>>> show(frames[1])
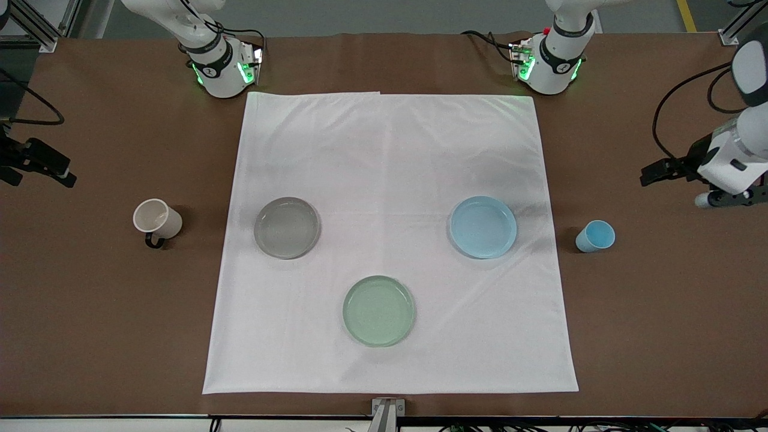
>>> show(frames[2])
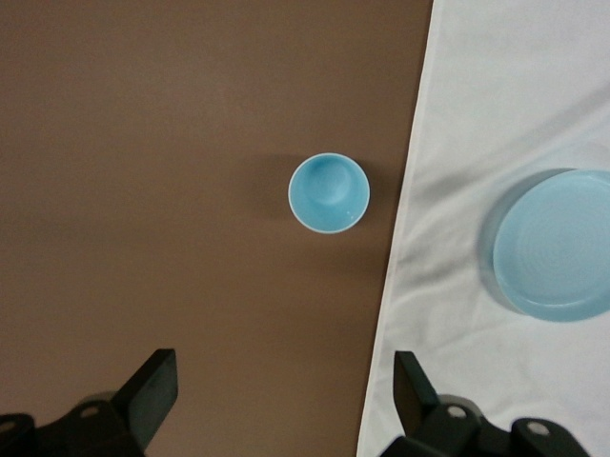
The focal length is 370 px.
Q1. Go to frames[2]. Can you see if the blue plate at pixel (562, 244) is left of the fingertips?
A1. No.

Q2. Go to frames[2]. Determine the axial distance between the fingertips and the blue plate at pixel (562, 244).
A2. Approx. 27.1 centimetres.

